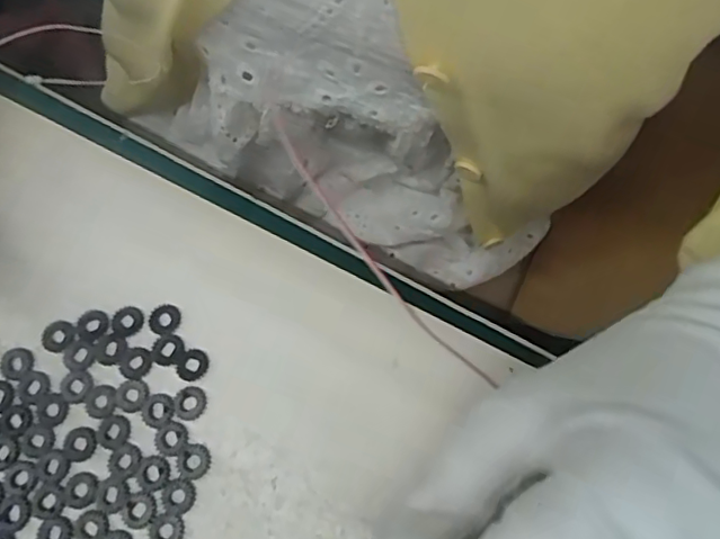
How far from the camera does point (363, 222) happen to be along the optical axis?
1.173 feet

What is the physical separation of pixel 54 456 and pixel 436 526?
128 mm

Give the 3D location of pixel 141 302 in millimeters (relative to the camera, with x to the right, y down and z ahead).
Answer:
(-75, 11, 231)

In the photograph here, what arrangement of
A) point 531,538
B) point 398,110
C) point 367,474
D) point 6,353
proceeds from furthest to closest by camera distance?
1. point 398,110
2. point 6,353
3. point 367,474
4. point 531,538

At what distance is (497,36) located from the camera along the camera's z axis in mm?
200

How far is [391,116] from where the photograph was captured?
0.256 m

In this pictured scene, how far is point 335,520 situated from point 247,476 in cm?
3.1

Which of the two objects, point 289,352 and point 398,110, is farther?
point 398,110

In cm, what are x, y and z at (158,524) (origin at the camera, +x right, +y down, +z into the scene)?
(-6.1, 7.8, 21.0)

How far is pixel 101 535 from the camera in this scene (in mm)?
211

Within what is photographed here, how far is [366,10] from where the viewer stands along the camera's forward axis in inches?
8.21

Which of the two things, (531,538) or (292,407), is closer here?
(531,538)

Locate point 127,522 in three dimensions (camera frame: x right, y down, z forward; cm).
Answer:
(-7.1, 7.7, 21.1)

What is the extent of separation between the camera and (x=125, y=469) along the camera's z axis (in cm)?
21.6

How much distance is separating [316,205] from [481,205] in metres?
0.105

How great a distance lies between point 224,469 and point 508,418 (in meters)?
0.092

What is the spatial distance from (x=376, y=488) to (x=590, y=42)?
0.508ft

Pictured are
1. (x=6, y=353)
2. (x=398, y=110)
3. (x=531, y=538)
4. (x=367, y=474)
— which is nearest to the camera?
(x=531, y=538)

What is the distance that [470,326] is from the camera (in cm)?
22.1

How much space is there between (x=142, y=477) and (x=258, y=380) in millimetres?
45

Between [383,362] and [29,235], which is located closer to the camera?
[383,362]

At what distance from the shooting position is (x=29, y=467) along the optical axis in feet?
0.721

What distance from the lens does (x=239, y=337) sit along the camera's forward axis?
8.86 inches
